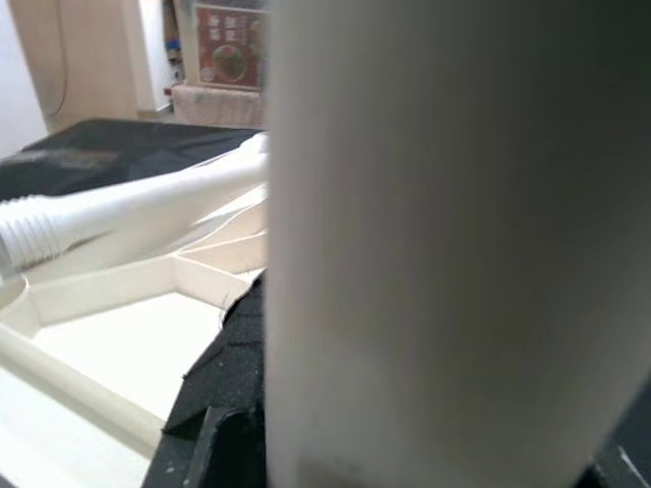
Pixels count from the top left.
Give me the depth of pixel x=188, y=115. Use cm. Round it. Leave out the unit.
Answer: 99
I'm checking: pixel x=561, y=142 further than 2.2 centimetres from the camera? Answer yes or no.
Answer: yes
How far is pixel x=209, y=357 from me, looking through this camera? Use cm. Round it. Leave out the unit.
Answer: 7
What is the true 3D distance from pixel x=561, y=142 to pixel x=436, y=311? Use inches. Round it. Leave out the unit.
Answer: 1
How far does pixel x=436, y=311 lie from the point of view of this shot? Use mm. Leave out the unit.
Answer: 49
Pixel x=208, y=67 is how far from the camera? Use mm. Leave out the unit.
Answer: 987
